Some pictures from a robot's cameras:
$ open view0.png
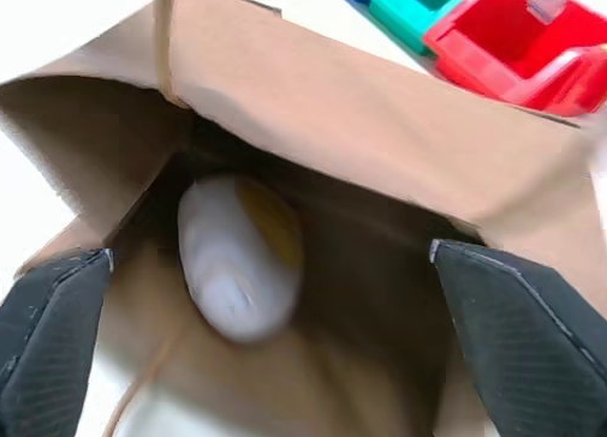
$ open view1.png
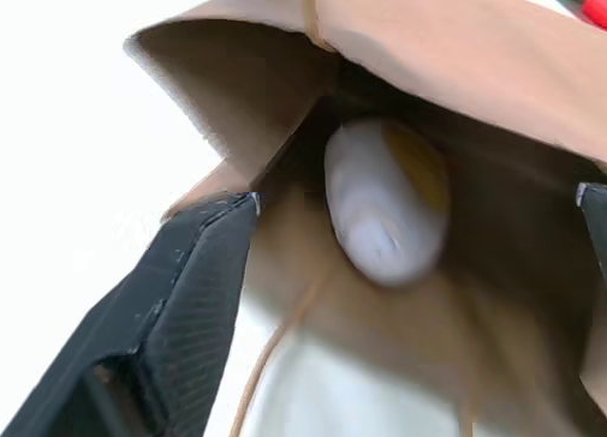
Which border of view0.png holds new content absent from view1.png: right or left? right
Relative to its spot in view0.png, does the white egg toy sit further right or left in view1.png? right
